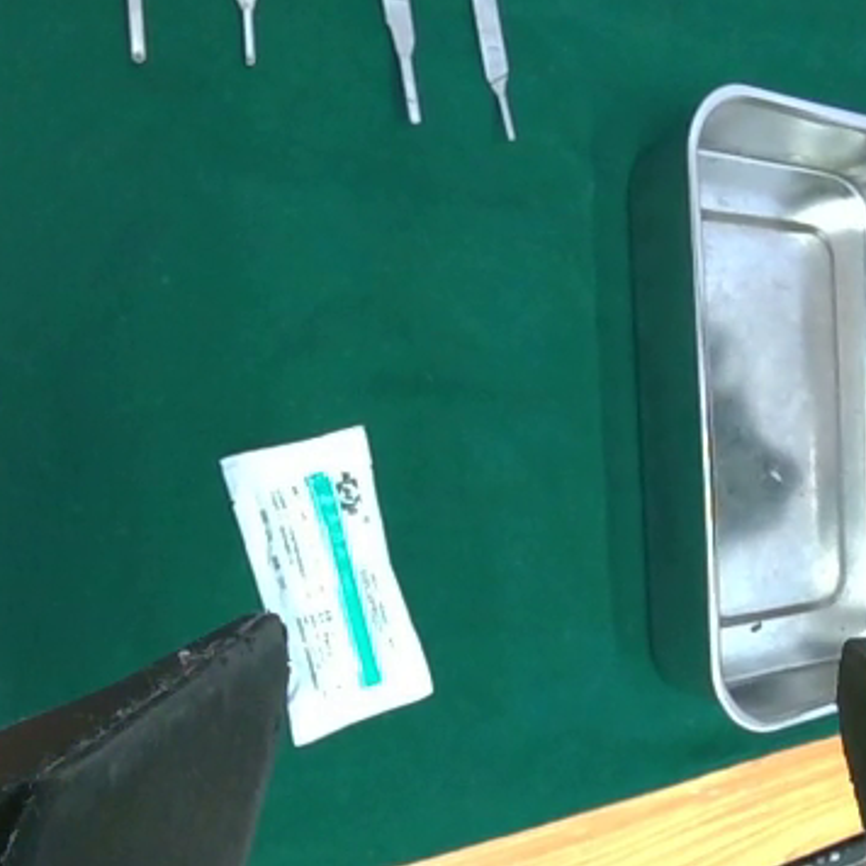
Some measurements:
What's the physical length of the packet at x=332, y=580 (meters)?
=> ~0.09 meters
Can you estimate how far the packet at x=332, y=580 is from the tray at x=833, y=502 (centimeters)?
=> ~24 centimeters
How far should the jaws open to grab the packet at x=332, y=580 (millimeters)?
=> ~44 millimeters
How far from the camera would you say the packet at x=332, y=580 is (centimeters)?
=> ~30 centimeters
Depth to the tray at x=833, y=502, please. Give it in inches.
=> ~17 inches
